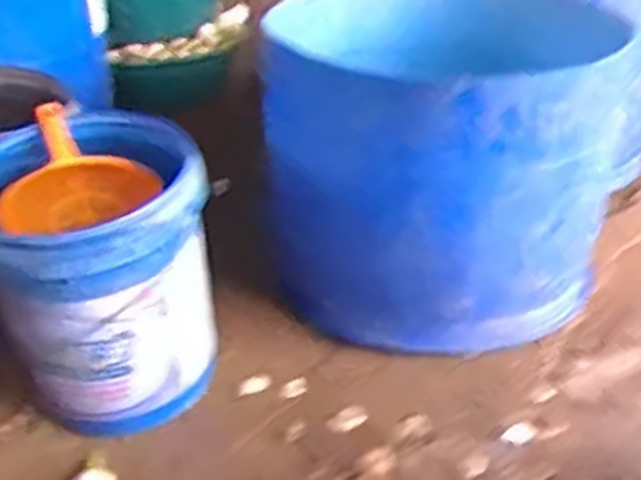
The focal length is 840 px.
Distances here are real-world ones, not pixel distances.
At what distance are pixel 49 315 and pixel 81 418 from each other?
0.635 feet

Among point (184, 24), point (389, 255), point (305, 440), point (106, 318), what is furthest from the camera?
point (184, 24)

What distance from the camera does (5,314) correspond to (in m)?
1.084

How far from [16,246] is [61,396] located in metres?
0.257

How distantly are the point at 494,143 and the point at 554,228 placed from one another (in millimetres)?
241

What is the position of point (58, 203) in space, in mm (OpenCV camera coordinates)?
(-351, -48, 1126)

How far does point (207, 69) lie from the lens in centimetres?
225.6

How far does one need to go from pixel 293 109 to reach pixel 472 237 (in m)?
0.344

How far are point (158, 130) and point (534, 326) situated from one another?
0.690 metres

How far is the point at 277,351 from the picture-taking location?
4.501ft

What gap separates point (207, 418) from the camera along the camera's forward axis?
1.255m

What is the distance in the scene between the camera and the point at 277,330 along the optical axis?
1433 mm

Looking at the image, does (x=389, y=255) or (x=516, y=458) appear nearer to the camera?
(x=516, y=458)

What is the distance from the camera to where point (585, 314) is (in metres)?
1.524

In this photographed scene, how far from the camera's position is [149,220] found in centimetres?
103.5

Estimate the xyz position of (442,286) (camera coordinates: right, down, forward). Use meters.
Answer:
(0.192, 0.073, 1.321)

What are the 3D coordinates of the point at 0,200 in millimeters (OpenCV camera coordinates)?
(-419, -51, 1102)

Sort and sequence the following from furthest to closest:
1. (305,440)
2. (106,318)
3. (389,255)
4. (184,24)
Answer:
(184,24), (389,255), (305,440), (106,318)

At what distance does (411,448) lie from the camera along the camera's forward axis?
1187 mm

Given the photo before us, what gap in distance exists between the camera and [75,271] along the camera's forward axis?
3.367ft

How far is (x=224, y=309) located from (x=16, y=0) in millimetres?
627

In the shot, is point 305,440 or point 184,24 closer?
point 305,440

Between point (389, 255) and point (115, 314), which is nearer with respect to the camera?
point (115, 314)
